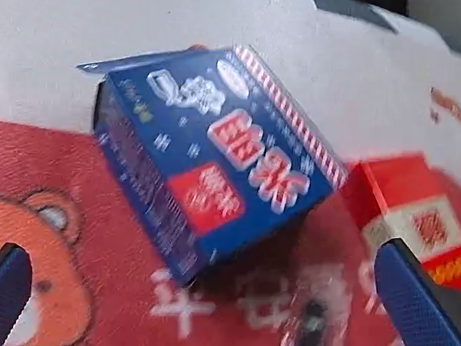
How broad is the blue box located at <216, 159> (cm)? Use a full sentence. The true width of the blue box located at <216, 159> is 8.4cm.
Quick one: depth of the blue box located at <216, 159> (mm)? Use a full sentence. The depth of the blue box located at <216, 159> is 157mm.
